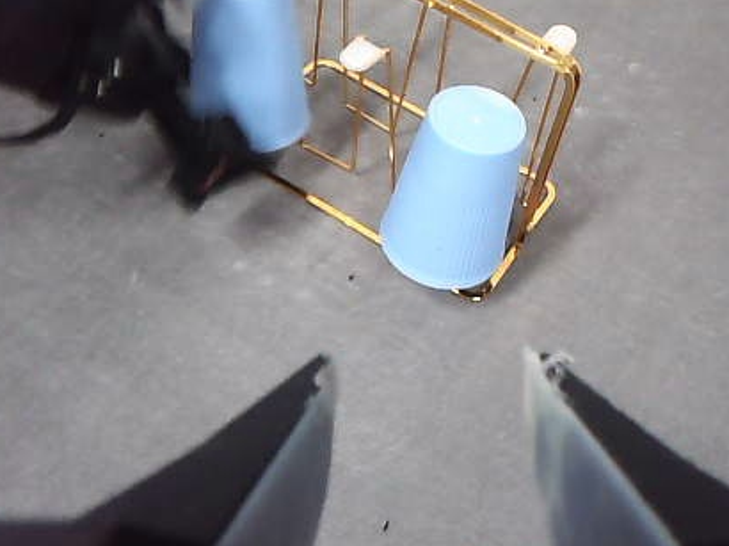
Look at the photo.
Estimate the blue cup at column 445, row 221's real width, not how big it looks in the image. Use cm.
Roughly 6.7 cm

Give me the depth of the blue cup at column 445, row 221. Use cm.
Roughly 45.9 cm

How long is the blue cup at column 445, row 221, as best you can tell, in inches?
Roughly 4.9 in

